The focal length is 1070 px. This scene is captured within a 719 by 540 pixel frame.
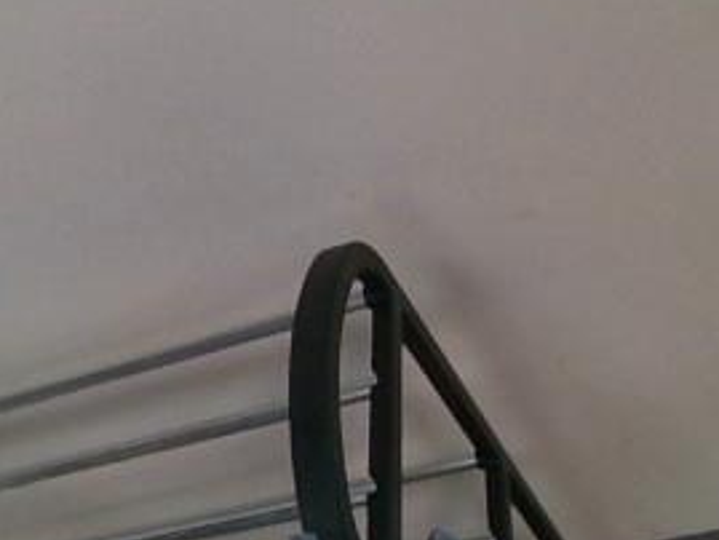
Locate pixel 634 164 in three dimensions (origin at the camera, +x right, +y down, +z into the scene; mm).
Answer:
(131, -50, 521)

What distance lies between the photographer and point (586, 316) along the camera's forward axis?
1.952 ft

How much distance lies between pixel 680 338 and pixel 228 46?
11.96 inches

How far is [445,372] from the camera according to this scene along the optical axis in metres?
0.561

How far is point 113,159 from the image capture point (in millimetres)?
525

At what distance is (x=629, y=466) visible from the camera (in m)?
0.693

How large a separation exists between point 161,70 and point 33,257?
0.496ft

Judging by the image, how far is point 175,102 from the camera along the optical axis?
499mm

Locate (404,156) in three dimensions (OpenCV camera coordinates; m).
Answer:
(0.021, -0.054, 0.519)

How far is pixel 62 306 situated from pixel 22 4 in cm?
19.4

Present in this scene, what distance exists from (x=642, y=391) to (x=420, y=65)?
26.6cm

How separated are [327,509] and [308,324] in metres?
0.080

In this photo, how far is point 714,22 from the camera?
0.468 metres

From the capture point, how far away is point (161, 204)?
0.544m

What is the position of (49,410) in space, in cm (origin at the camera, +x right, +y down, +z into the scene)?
(-20.0, 9.1, 67.2)

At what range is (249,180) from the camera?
20.93 inches

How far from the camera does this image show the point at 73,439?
695 mm

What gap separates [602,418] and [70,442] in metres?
0.344
